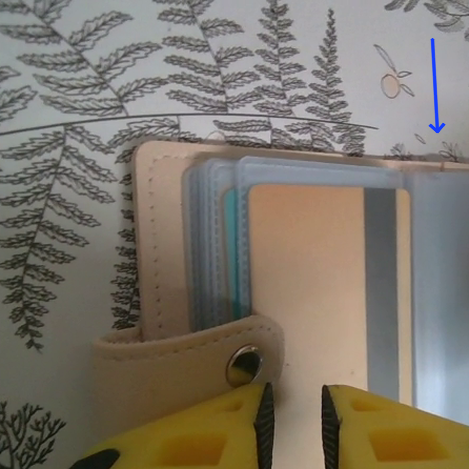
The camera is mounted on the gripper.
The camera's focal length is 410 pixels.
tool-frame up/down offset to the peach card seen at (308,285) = Up: 0.02 m.
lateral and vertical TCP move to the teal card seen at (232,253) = Left: 0.02 m, up: 0.03 m.
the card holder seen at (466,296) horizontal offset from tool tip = Right: 0.06 m.
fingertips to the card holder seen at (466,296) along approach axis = 0.06 m.
